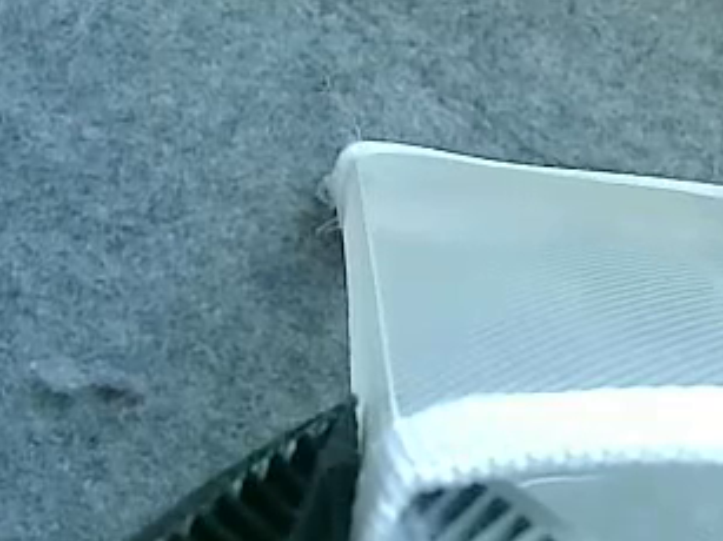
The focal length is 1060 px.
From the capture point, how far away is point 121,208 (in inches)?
11.97

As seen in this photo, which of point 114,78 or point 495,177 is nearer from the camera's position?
point 495,177

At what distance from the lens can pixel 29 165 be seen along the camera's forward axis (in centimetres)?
30.7

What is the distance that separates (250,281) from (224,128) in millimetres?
46

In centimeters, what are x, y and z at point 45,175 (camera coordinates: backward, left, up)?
(-30.7, 9.0, 2.7)

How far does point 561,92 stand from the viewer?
1.018ft

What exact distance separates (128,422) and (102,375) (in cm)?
1.5

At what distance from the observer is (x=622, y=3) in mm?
317

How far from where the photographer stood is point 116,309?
29.7cm

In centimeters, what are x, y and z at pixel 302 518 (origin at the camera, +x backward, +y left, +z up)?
(-11.6, 0.6, -2.7)

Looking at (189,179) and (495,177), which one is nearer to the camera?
(495,177)

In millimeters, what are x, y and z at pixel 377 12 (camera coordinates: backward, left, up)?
(-318, -5, 77)

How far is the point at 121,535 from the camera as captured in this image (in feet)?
0.922

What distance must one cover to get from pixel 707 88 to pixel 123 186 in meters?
0.172

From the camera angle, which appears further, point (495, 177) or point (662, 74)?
point (662, 74)

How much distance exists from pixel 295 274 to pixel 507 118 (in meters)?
0.077

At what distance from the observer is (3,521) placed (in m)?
0.283

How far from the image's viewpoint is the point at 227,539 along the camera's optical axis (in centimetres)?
11.0

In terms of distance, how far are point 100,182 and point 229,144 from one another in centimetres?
3.8

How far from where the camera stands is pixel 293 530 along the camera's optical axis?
11.5 centimetres

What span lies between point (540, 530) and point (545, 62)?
0.227m
